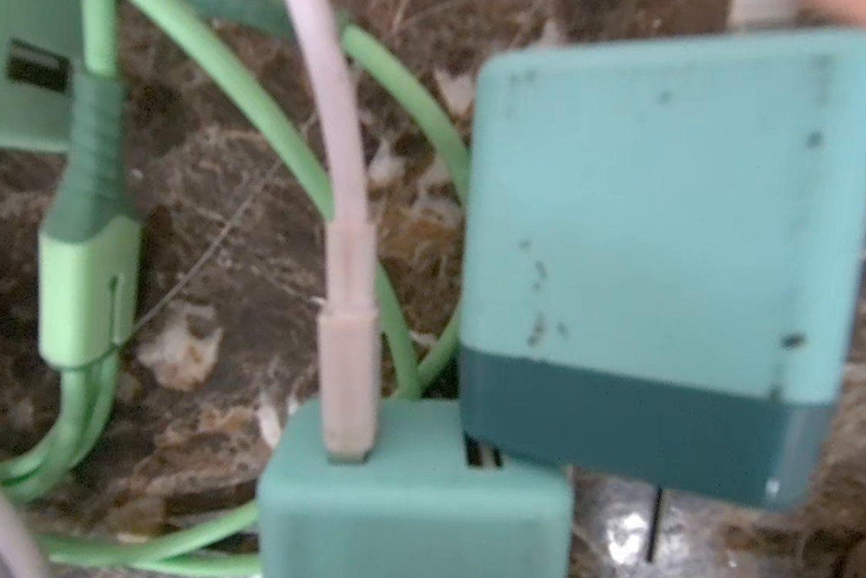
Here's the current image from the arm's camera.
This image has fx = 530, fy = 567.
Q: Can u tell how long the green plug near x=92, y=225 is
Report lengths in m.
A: About 0.040 meters.
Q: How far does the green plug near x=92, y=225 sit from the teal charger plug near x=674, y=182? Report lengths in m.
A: About 0.074 meters.
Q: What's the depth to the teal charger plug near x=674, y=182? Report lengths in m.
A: About 0.053 meters.
